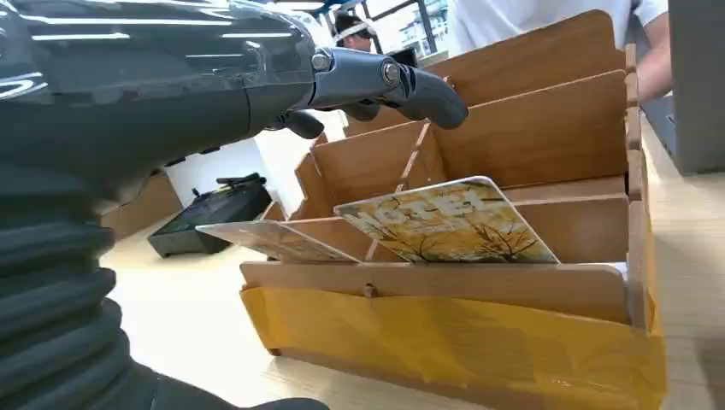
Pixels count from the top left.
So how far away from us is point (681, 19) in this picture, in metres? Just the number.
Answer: 0.221
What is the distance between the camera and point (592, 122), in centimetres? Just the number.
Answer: 17.5
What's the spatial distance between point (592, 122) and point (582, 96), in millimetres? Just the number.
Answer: 14
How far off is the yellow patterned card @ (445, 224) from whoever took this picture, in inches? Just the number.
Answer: 4.4
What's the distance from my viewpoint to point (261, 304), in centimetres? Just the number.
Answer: 21.9
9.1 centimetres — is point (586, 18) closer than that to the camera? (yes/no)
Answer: no
